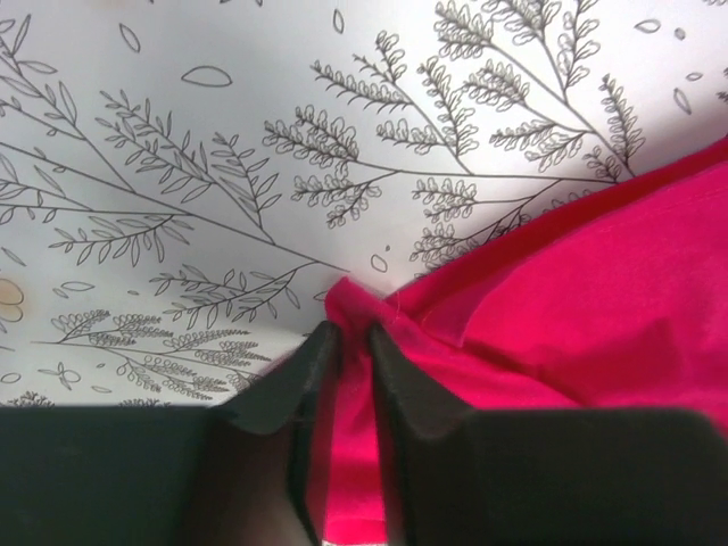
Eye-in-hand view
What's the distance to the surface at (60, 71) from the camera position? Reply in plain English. The surface at (60, 71) sits 10.4 cm from the camera.
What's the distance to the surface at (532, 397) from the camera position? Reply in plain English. The surface at (532, 397) sits 16.6 cm from the camera.
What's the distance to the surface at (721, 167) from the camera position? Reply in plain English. The surface at (721, 167) sits 12.2 cm from the camera.
